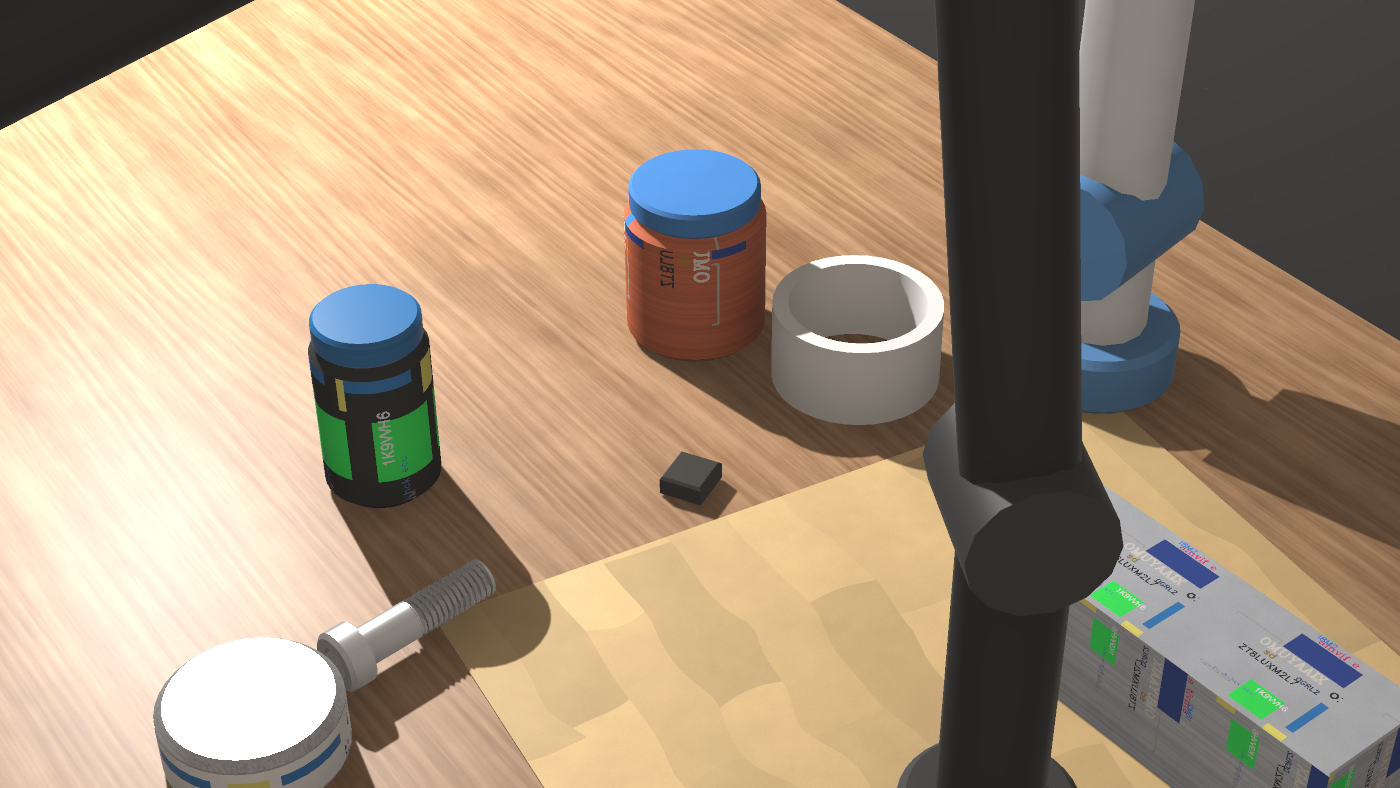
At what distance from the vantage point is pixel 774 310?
120.7 cm

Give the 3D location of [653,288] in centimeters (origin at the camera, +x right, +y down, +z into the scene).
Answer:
(-2.5, -5.8, 122.3)

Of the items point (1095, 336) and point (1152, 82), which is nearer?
point (1152, 82)

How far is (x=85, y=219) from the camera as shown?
1374 mm

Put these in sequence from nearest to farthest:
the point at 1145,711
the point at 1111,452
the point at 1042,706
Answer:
the point at 1042,706 → the point at 1145,711 → the point at 1111,452

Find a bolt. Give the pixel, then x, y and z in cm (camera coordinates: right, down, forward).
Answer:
[403,623], at (-13.9, 10.8, 104.8)

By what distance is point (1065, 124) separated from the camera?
724mm

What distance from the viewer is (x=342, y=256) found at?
1340 millimetres

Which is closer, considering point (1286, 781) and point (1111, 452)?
point (1286, 781)

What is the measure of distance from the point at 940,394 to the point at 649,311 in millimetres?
167

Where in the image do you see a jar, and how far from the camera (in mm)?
[695,255], 1201 mm

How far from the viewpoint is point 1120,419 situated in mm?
1205

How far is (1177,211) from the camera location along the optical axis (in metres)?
1.165

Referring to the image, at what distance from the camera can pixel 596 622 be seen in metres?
1.081

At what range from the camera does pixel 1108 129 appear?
1.122 meters

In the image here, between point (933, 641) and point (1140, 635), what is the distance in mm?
128

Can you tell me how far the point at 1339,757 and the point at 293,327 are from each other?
2.117 ft

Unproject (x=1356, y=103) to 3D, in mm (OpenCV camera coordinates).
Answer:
(398, -176, 1353)

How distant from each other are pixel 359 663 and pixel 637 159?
0.498m
